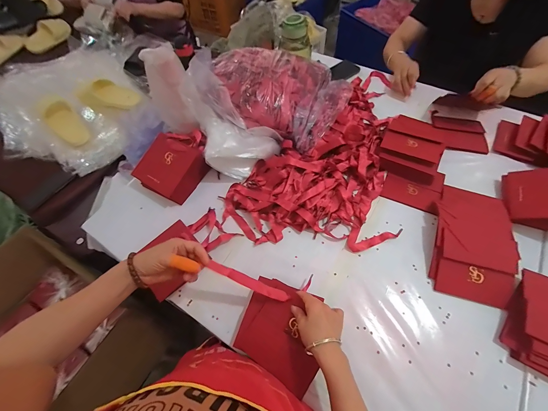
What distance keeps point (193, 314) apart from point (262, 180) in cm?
35.2

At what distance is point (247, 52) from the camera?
75.9 centimetres

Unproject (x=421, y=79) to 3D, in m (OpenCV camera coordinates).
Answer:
(0.646, -0.552, 1.104)

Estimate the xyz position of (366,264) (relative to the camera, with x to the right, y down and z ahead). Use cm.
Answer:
(20.8, 13.3, 56.7)

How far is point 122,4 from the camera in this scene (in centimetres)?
124.4

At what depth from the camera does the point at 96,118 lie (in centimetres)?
95.4

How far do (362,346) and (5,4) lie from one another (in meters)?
2.184

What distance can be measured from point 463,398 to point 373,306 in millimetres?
196

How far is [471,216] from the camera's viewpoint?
0.583 m

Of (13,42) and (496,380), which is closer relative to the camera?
(496,380)

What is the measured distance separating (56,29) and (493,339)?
2.218m

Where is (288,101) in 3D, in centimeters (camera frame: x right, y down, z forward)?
(4.0, -28.2, 68.6)

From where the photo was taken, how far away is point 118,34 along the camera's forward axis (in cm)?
118.5

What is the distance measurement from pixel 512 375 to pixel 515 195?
39.1 centimetres

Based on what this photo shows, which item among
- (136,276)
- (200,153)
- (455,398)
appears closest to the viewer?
(136,276)

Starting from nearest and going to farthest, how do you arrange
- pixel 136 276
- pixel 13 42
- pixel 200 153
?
pixel 136 276 → pixel 200 153 → pixel 13 42

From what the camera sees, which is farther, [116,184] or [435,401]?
[116,184]

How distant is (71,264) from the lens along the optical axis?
2.526 ft

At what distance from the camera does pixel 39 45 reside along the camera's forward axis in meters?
1.366

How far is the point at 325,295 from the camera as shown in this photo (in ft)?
1.777

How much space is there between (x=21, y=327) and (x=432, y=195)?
2.658 feet

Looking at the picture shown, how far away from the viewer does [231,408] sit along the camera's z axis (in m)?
0.229

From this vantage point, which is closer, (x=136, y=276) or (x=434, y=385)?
(x=136, y=276)
